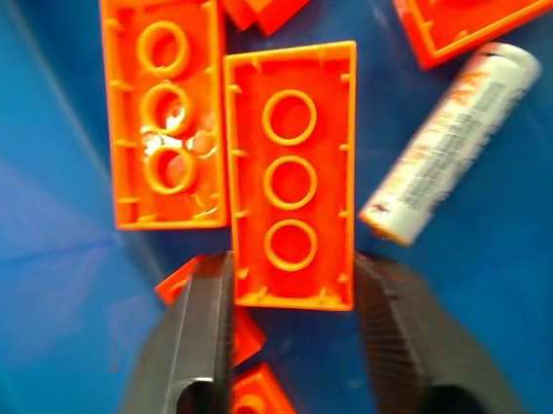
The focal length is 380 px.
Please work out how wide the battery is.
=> 1.4 centimeters
